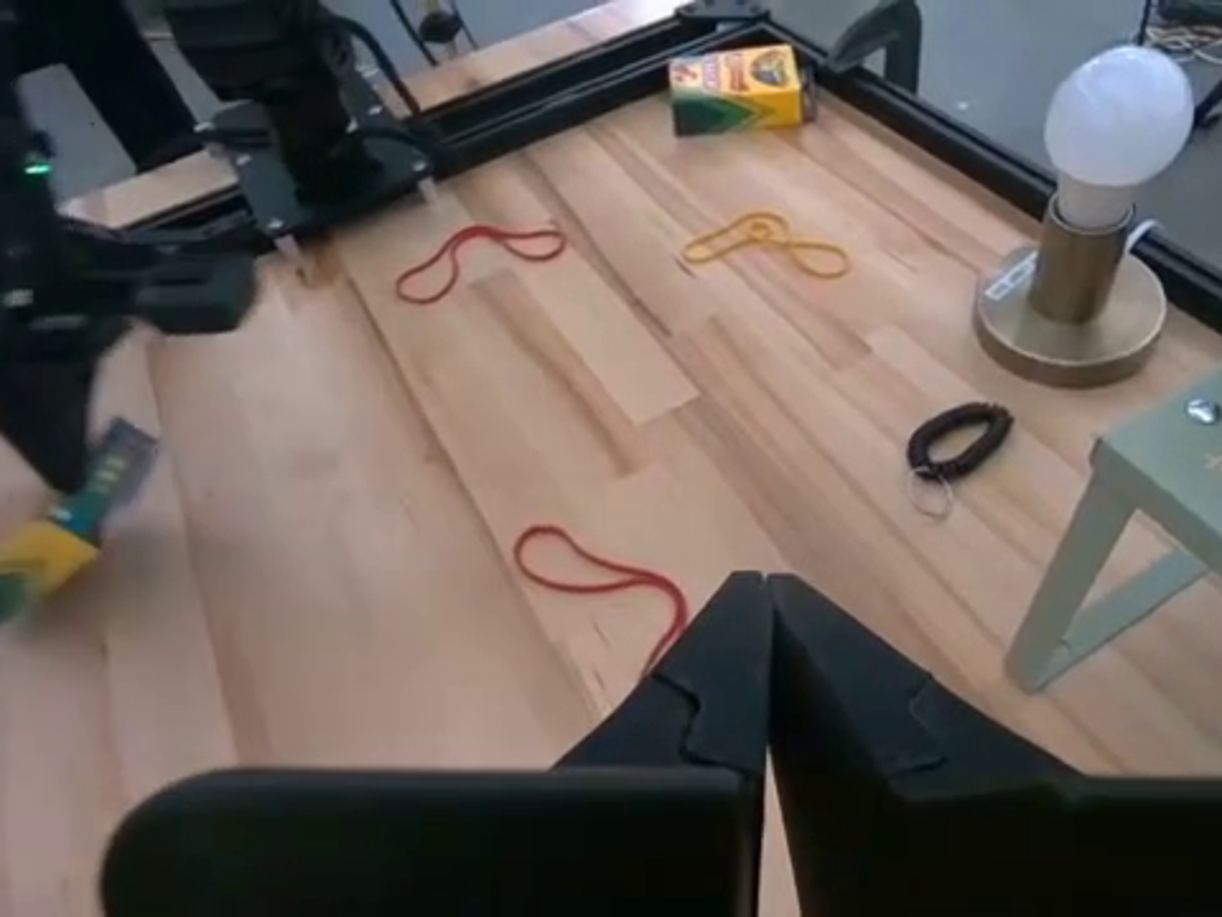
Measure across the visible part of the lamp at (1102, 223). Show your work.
Actual span ≈ 15.5 cm
Endpoints: (1042, 381), (1167, 58)
Span in the image = √((1167 - 1042)² + (381 - 58)²) = 346 px
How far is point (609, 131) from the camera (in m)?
0.645
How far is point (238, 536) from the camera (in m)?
0.429
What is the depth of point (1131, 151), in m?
0.350
